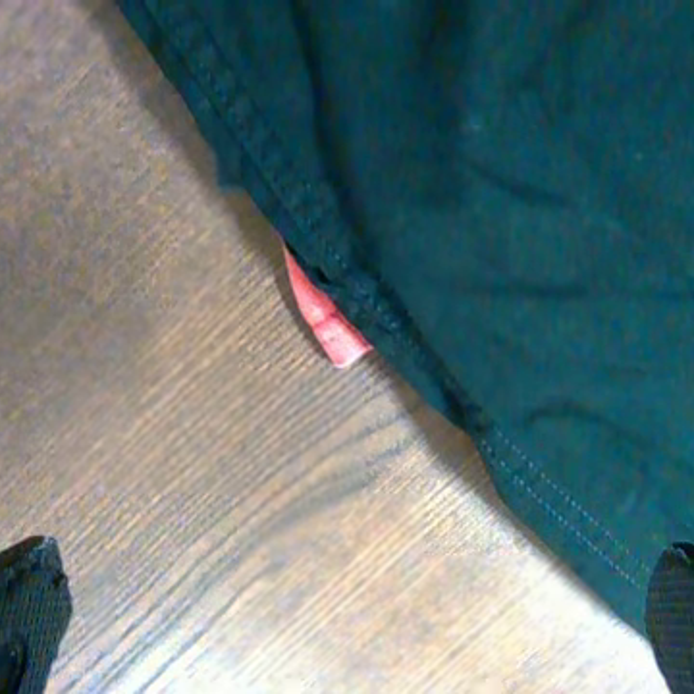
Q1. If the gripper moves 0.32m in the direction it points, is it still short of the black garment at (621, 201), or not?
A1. no

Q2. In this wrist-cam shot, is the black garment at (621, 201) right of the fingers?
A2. yes

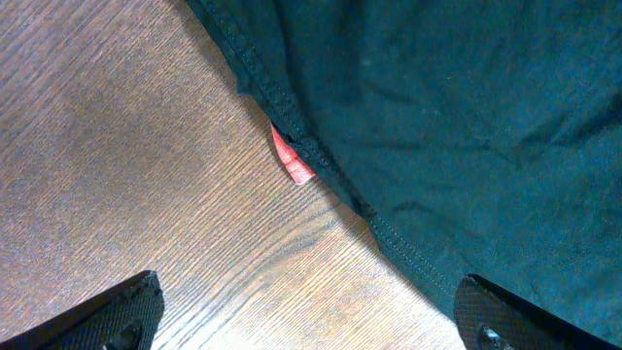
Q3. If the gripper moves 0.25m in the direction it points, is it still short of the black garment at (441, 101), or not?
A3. no

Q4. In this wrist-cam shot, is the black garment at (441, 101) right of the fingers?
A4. yes

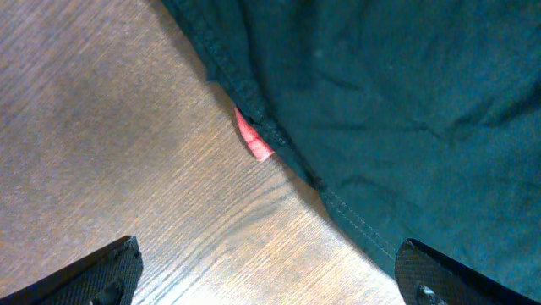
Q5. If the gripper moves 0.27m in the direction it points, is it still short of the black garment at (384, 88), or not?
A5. no

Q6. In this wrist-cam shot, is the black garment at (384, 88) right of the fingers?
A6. yes

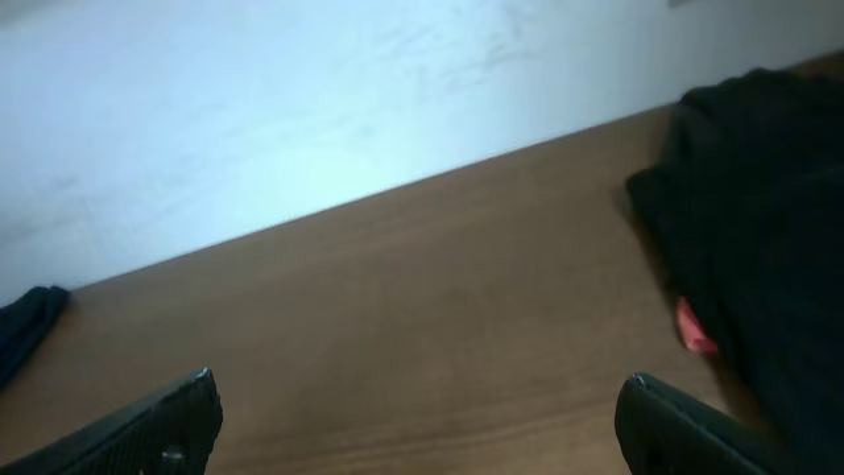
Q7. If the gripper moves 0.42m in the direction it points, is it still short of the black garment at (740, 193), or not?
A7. no

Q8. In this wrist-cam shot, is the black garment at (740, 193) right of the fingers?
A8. yes

